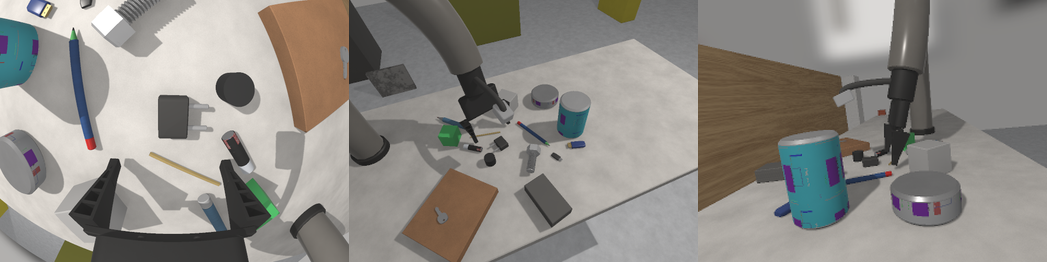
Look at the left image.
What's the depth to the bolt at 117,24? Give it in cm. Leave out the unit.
8.9
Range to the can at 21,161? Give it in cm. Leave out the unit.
11.9
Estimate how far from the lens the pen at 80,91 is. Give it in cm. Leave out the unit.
12.5
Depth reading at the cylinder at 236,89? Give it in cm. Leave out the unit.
11.4
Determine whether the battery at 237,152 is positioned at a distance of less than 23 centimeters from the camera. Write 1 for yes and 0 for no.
1
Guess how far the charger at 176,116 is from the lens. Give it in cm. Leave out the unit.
12.7
